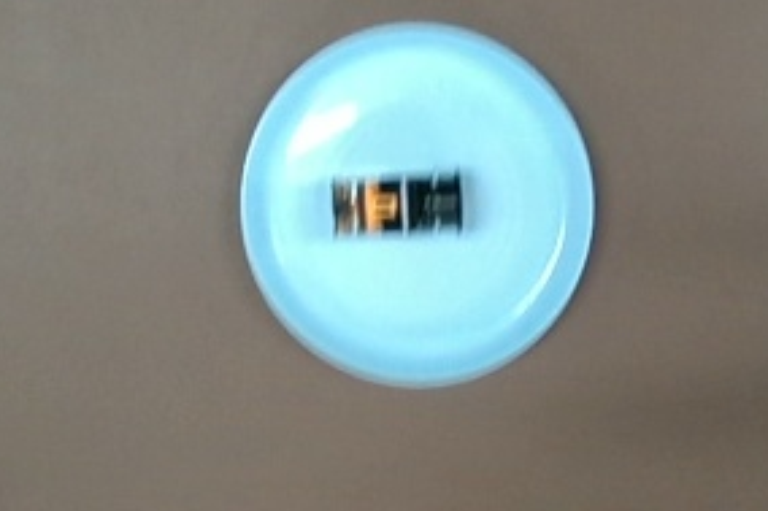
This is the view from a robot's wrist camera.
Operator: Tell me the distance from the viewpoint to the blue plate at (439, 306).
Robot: 57.5 cm
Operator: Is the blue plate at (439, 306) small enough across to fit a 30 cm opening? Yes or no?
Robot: yes
